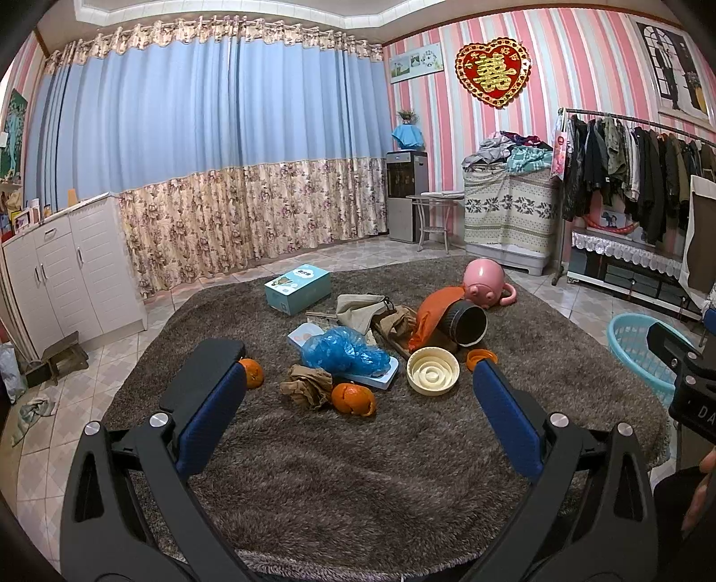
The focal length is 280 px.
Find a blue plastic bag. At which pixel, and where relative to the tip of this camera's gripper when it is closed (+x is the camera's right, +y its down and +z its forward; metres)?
[343, 354], offset (-0.017, 0.044, 0.175)

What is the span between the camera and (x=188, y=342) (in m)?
0.400

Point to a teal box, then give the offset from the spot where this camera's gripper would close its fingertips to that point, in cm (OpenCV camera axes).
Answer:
(298, 289), offset (-10.5, -2.6, 34.9)

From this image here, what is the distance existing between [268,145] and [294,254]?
1137 millimetres

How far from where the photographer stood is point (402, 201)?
2941mm

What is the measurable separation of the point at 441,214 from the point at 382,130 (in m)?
1.259

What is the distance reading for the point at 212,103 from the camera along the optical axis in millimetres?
1781

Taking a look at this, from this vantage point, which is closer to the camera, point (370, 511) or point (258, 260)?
point (370, 511)

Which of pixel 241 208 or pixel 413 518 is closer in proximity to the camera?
pixel 413 518

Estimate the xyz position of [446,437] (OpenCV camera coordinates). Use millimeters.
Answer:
(87, 149, 230)

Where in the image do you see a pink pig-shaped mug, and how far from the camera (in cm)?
(486, 291), 43.9 cm

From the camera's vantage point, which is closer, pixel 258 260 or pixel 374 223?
pixel 258 260

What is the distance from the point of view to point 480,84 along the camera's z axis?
6.661 ft

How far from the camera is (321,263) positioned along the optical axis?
8.244 ft

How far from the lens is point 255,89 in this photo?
1992 mm

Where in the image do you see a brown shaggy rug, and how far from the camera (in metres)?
[358, 470], 0.201 metres

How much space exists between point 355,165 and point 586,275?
2525 millimetres

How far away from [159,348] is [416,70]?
11.501 ft

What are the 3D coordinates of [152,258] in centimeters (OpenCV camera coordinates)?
(-173.8, -22.4, 185.7)

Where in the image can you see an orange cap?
[480, 355]

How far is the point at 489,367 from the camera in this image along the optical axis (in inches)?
3.84

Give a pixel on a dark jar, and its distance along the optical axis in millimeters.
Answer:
[466, 323], 346 millimeters

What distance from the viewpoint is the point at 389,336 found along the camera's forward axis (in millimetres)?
386
